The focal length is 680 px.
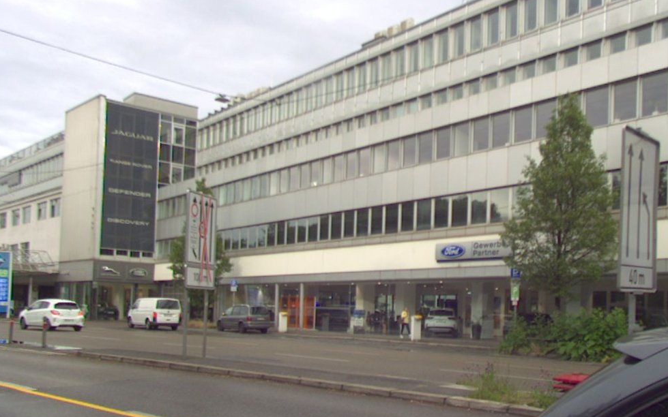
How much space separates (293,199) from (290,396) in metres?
35.2

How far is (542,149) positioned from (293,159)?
22.5m

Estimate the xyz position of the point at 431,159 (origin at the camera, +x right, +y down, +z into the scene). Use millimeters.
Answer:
(5076, -2433, 35445)

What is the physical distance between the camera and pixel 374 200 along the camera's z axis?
127 feet

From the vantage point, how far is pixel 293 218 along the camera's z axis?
45060 millimetres

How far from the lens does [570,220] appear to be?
2480 cm

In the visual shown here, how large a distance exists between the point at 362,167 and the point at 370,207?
292cm

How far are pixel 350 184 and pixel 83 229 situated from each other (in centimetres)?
3128

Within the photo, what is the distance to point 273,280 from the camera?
46247mm

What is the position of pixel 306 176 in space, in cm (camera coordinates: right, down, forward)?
(-191, -214, 4830)

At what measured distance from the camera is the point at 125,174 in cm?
6183

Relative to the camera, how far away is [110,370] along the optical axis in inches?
559

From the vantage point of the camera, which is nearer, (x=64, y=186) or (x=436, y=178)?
(x=436, y=178)

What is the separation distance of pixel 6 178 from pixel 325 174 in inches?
2026

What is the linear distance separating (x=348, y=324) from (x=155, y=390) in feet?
116

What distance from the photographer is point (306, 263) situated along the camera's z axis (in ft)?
142

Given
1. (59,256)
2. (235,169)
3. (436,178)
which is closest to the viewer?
(436,178)

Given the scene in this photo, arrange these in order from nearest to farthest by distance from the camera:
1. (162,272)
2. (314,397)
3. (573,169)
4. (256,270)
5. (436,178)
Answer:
(314,397) < (573,169) < (436,178) < (256,270) < (162,272)

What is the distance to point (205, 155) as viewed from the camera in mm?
65074

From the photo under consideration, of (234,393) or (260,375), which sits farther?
(260,375)

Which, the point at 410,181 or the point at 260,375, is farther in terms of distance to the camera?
the point at 410,181

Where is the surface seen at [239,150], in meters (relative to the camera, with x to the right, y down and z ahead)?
(-8.00, -4.76, 59.75)

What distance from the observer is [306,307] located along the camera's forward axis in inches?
1743
